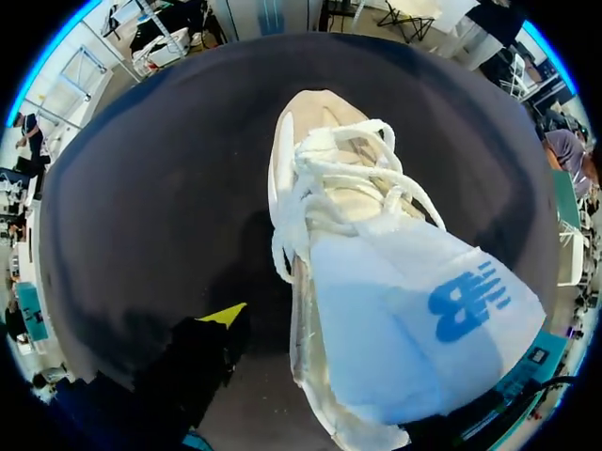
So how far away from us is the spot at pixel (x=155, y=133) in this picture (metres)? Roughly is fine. Approximately 0.19 m.
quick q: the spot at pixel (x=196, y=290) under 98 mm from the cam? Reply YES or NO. NO
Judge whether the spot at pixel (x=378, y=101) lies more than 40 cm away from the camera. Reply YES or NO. NO
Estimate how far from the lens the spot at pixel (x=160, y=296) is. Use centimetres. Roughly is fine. About 18 cm from the camera.
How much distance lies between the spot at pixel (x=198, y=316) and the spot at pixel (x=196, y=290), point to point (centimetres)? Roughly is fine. approx 3 cm
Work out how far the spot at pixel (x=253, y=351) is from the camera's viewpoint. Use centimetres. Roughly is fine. Its depth is about 17 cm.
